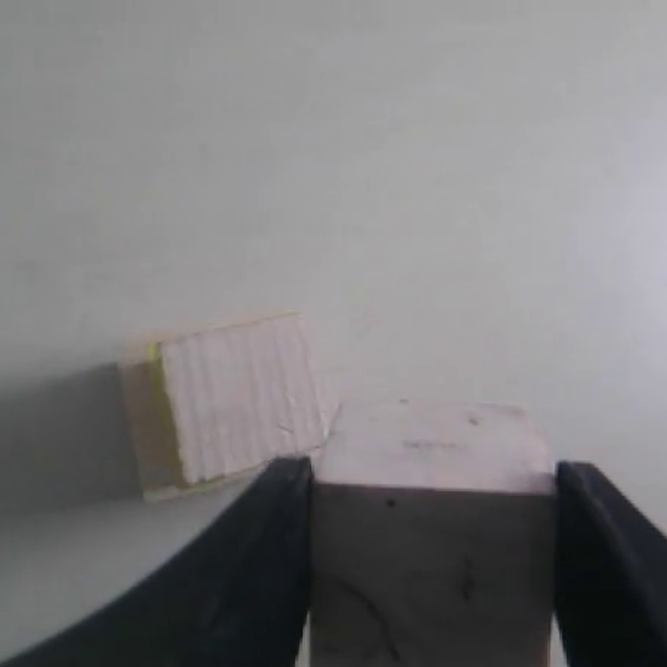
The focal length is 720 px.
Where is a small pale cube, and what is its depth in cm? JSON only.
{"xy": [433, 517], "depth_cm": 9.8}
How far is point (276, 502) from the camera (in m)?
0.10
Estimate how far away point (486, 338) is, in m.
0.49
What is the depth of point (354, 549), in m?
0.11
